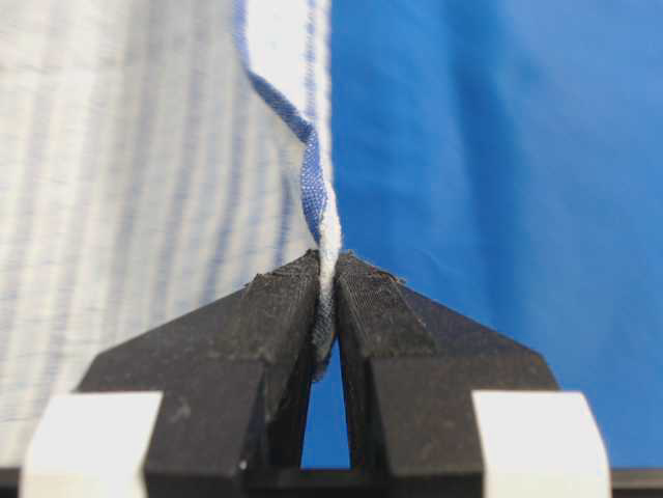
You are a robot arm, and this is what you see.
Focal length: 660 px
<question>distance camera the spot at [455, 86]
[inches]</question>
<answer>12.4</answer>
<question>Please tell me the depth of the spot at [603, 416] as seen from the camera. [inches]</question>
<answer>9.9</answer>
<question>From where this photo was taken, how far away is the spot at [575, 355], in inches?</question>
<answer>10.5</answer>
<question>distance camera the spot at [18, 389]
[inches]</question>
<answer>10.2</answer>
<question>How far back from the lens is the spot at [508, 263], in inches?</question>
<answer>11.2</answer>
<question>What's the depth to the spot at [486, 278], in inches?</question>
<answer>11.0</answer>
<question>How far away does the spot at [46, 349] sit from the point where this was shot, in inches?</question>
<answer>10.5</answer>
